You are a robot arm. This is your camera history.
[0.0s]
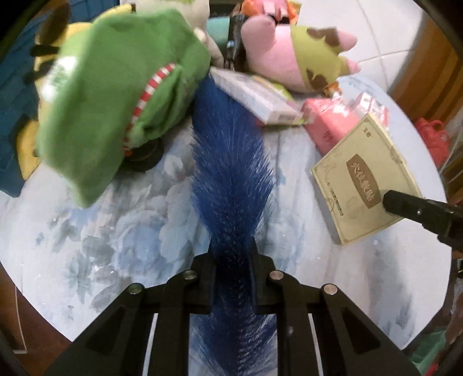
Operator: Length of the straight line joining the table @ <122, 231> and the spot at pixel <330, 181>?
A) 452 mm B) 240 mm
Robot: B)
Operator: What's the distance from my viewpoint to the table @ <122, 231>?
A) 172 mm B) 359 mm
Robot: A)
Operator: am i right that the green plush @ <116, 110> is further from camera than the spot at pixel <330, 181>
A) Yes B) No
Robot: B)
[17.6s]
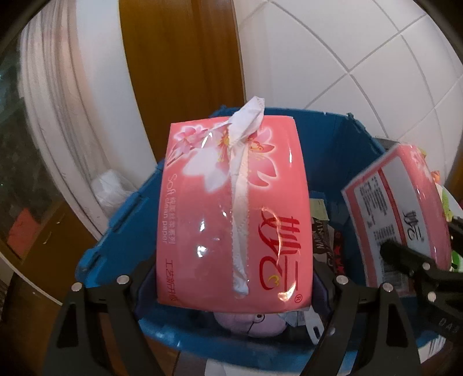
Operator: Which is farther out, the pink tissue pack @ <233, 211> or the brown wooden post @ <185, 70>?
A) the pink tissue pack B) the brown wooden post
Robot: B)
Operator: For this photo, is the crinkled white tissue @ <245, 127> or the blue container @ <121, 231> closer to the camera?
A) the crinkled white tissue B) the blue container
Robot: A)
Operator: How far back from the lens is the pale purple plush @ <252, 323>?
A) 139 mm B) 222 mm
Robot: B)
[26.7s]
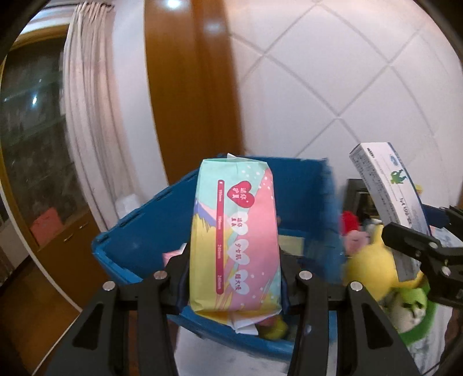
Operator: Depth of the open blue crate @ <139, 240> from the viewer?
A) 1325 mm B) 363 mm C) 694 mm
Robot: B)
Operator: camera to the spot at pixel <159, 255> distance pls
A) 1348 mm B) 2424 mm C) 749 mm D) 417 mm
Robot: D)
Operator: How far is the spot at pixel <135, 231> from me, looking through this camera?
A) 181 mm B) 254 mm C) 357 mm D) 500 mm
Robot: C)
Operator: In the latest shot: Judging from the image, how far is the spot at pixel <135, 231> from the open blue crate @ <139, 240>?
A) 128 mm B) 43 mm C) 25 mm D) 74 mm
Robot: C)
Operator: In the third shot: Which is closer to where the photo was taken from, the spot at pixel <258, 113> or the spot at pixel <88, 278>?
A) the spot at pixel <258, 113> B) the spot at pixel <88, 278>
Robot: A)
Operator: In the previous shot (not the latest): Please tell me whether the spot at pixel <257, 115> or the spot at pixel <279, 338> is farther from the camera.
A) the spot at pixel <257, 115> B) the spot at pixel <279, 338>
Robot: B)
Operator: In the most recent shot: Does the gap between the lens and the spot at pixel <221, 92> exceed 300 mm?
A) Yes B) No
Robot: A)
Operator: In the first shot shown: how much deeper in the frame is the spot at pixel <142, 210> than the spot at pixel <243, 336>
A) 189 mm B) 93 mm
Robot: B)
